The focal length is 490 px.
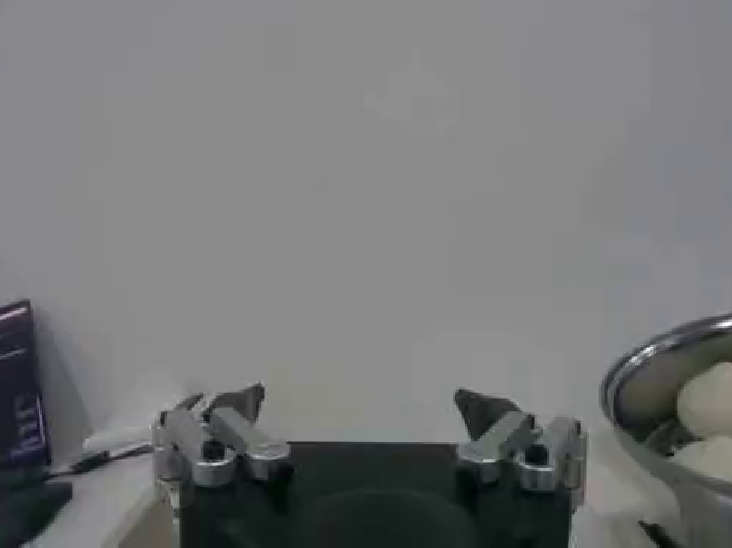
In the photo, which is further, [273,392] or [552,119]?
[273,392]

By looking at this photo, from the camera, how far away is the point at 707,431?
404 mm

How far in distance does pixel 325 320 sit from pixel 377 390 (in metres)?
0.126

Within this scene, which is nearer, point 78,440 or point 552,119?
point 552,119

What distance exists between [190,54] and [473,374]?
604 mm

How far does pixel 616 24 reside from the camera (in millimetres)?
613

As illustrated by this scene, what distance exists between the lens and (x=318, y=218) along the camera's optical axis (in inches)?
27.35

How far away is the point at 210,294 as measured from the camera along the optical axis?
2.378ft

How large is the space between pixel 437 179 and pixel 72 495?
59.8 centimetres

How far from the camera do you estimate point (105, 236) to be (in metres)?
0.733

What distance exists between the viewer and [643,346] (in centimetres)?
44.1

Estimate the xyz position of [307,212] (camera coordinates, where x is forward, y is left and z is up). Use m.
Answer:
(0.696, 0.083, 0.087)

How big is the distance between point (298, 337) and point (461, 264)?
25.4cm

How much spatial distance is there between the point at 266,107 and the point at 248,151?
0.065m

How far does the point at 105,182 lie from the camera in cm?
72.5

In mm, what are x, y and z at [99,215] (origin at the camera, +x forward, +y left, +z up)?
(731, 408, 90)

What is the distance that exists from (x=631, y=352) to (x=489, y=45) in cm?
41.9

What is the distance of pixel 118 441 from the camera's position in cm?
66.6

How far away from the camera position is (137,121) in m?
0.709

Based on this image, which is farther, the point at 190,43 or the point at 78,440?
the point at 78,440

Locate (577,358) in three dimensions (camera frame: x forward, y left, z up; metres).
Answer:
(0.676, -0.285, -0.114)
